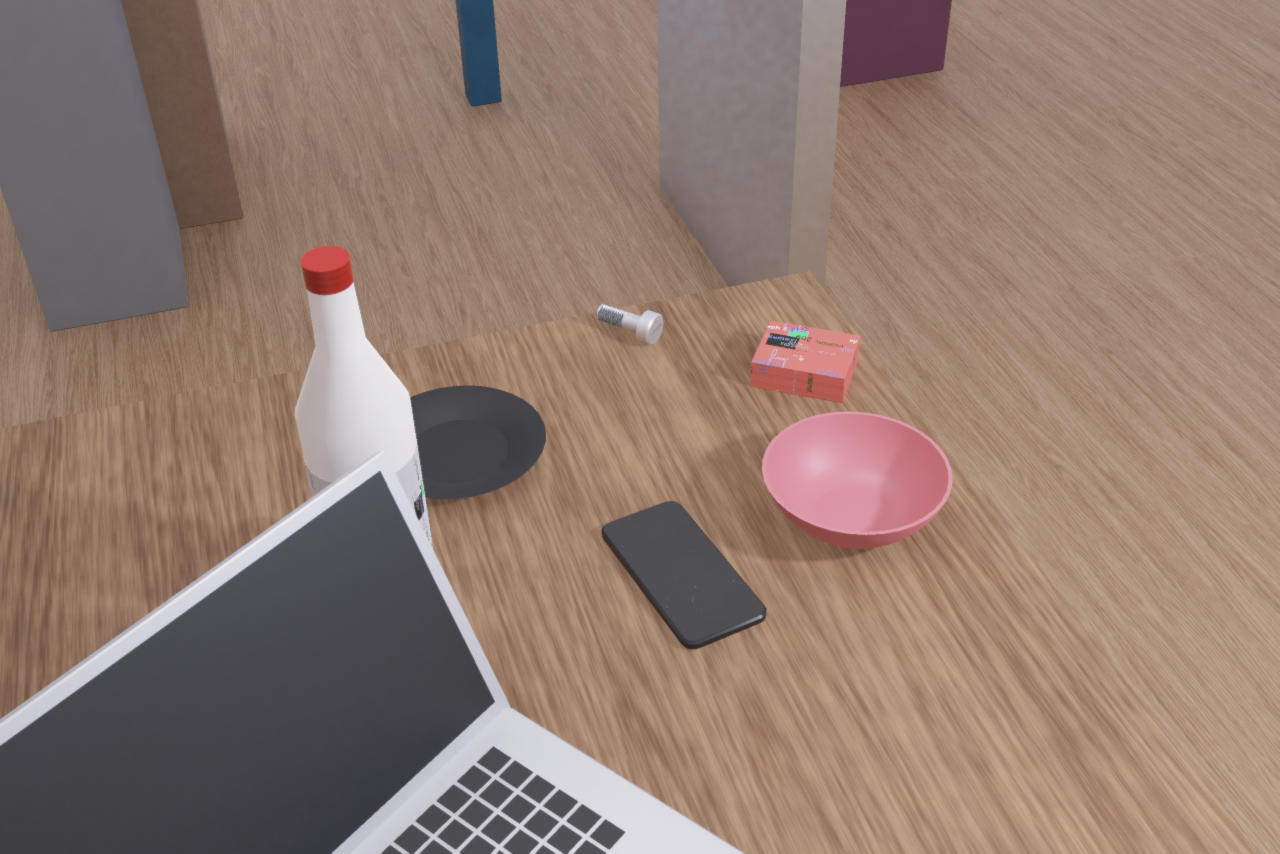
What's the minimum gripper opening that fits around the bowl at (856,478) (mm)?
144 mm
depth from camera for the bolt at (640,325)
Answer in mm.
1291 mm
